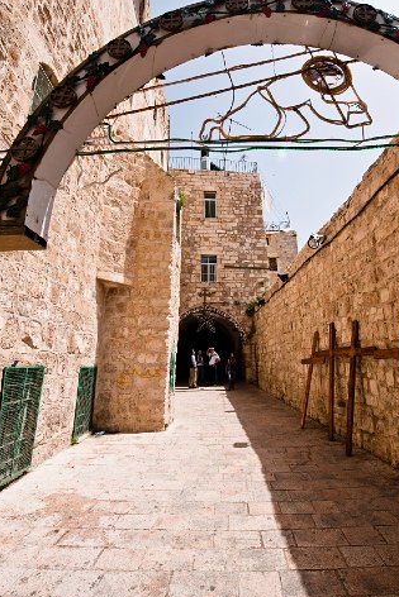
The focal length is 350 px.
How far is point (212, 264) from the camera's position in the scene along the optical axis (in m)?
18.4

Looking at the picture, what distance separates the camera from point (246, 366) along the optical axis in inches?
671

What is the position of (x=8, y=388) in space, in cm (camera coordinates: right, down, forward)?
(-208, 98, 397)

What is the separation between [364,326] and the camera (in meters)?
5.19

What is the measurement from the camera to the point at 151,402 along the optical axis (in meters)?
6.92

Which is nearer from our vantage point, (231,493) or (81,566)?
(81,566)

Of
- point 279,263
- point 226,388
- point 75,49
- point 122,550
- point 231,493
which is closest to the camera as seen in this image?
point 122,550

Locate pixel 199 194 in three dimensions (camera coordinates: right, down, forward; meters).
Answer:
(0.02, -5.81, 19.05)

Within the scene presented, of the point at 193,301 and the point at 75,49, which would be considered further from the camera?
the point at 193,301

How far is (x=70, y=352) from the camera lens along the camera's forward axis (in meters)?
5.70

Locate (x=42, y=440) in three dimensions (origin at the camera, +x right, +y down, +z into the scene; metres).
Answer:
(-2.12, 1.92, 4.92)

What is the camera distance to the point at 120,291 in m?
7.32

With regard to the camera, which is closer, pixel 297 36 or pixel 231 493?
pixel 297 36

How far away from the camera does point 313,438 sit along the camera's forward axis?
19.6ft

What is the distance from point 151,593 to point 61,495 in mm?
1966

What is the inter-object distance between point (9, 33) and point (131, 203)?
393 cm

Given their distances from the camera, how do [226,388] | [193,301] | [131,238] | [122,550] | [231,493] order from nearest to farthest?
[122,550], [231,493], [131,238], [226,388], [193,301]

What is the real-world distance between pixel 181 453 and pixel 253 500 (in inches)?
79.1

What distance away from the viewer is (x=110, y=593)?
2.28 metres

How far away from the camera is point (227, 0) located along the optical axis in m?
2.56

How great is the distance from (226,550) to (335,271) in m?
4.97

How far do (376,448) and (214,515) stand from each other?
107 inches

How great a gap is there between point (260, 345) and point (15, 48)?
12972 mm
